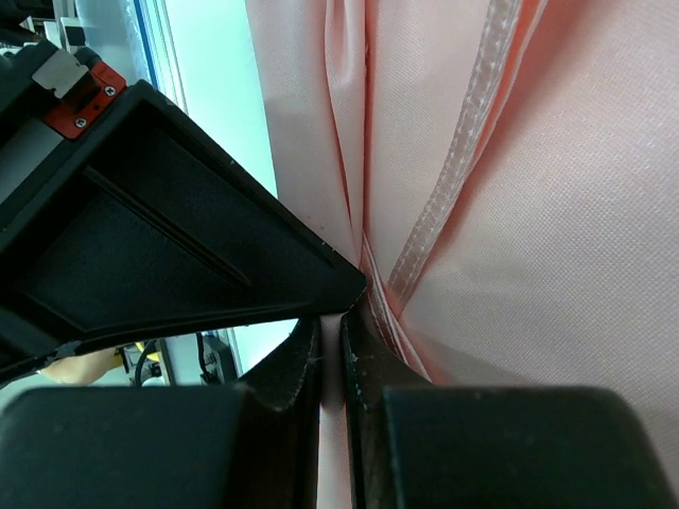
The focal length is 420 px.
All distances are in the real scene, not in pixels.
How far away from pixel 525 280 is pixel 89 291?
10.2 cm

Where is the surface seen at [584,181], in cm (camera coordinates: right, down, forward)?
(4.4, -1.3, 7.3)

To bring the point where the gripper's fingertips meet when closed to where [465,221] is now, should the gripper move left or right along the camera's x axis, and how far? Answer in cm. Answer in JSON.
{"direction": "right", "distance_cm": 3.2}

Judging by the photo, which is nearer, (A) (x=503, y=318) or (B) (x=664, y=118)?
(B) (x=664, y=118)

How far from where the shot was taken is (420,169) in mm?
108

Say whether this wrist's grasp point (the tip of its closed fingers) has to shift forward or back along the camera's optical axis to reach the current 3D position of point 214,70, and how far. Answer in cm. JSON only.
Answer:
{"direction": "forward", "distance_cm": 7.2}

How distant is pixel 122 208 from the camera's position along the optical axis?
0.340ft

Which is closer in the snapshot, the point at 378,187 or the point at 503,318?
the point at 503,318

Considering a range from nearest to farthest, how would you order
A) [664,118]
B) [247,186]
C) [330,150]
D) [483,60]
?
[664,118] < [483,60] < [247,186] < [330,150]

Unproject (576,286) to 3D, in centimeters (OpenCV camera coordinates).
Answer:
(4.5, 0.6, 7.7)

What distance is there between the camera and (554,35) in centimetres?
7.2

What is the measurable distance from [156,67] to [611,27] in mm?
338

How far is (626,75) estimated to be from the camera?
0.064 metres

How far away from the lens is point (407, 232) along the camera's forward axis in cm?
11.7

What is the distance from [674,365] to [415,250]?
6.2 cm

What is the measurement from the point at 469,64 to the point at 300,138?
2.54 inches

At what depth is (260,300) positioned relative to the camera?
0.117 metres

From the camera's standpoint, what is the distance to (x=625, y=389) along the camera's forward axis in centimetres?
7.5

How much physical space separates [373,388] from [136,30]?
0.390 m

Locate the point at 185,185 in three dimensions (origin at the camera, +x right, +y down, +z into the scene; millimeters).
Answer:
(-40, -18, 108)

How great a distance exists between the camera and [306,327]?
127 millimetres

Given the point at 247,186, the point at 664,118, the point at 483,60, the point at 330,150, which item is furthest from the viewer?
the point at 330,150

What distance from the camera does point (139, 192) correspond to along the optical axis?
4.12 inches

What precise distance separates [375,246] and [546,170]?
0.061m

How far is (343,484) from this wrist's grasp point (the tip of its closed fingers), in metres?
0.066

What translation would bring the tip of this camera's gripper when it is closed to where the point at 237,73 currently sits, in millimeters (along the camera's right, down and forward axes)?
(-46, -107, 47)

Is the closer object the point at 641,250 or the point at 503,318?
the point at 641,250
